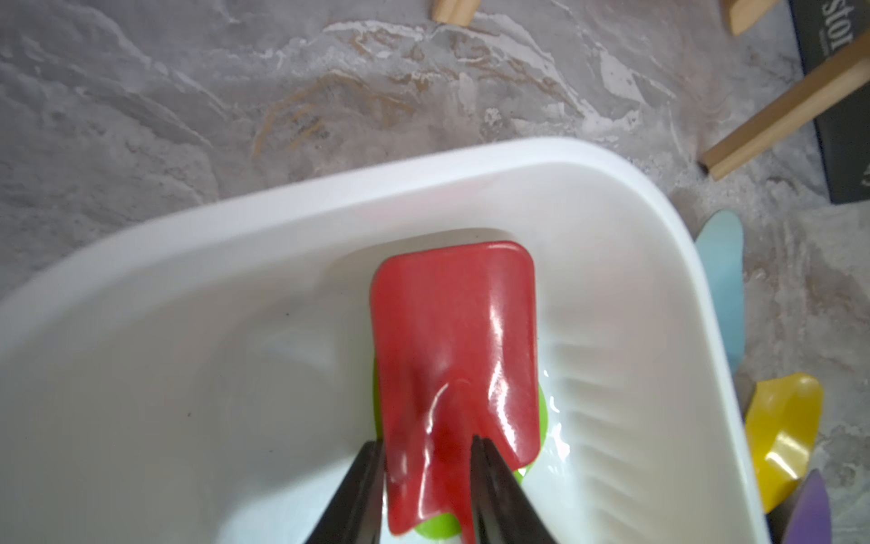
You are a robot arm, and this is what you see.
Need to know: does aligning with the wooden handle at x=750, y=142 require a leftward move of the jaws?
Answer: no
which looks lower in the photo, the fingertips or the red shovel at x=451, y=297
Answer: the fingertips
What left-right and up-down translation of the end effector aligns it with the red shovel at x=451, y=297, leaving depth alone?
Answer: right 0.8 cm, then up 3.8 cm
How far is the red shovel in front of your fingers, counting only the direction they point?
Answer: about 2.3 cm
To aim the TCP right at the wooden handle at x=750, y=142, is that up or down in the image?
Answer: up
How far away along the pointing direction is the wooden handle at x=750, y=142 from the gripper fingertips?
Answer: about 11.2 cm
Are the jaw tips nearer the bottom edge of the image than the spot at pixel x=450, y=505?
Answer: no
